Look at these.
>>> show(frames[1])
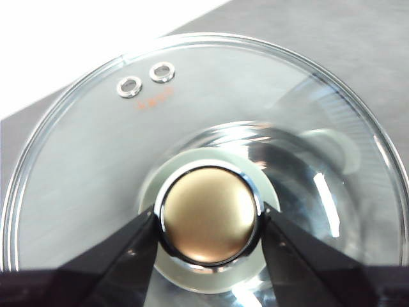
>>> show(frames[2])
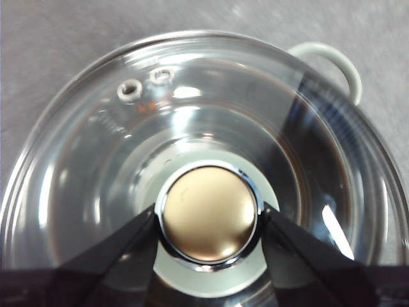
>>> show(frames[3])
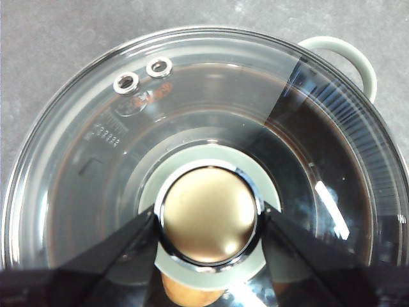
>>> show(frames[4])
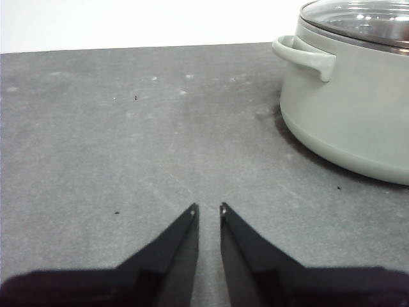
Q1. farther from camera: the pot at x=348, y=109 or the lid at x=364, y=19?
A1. The lid.

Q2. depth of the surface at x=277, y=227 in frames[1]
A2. 0.104m.

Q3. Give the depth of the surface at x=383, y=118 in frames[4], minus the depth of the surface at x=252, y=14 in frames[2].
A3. -0.137m.

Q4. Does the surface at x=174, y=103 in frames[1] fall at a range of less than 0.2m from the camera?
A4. No.

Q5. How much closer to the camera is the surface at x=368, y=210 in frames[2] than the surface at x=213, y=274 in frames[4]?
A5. 0.050m.

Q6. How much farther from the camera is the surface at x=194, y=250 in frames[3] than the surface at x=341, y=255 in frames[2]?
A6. 0.021m.

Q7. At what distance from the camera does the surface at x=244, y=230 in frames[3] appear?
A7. 0.108m.

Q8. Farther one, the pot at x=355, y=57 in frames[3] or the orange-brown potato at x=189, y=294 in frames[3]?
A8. The pot.

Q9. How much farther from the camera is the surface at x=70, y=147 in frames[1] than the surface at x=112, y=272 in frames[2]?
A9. 0.448m.

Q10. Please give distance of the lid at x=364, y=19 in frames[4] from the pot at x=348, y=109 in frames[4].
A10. 0.190m.

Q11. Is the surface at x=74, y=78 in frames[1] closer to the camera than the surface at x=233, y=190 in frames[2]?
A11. No.

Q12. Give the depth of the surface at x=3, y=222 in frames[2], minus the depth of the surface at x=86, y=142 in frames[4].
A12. -0.214m.

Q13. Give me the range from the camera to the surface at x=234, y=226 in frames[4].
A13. 0.104m.

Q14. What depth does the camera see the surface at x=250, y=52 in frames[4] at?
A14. 0.655m.

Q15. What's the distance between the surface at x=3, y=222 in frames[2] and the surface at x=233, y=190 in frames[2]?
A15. 0.117m.

